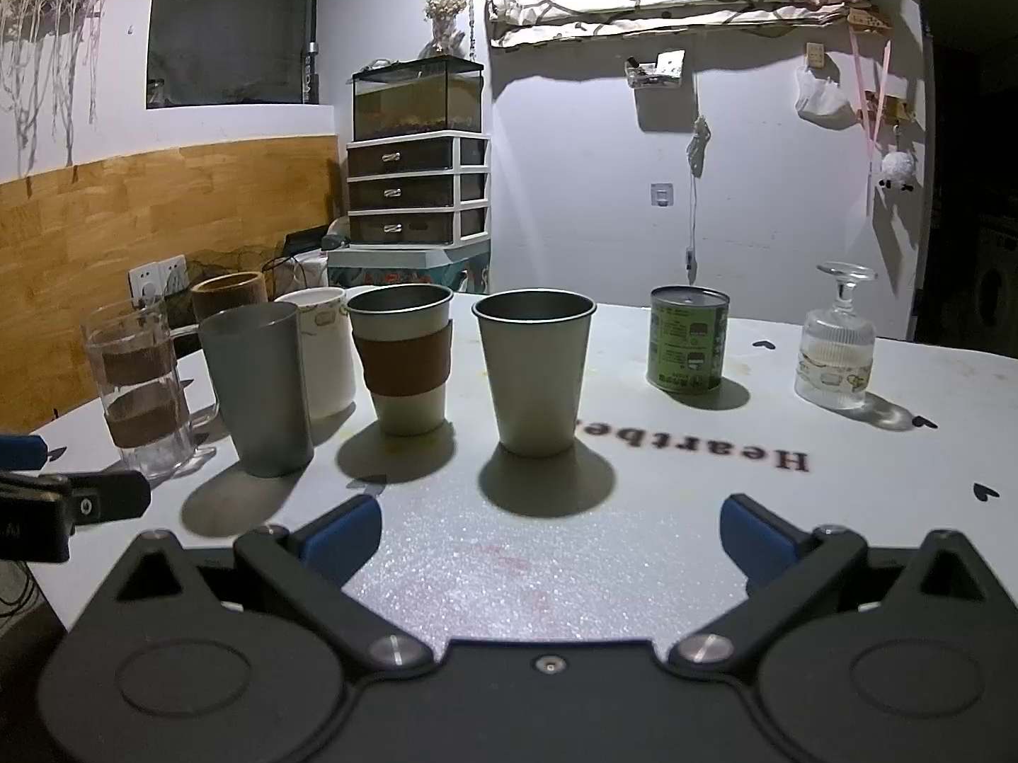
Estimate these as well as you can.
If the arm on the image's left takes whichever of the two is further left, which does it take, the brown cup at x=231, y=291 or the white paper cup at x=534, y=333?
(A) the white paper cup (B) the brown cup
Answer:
B
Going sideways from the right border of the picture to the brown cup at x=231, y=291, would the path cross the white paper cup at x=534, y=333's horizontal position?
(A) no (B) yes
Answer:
B
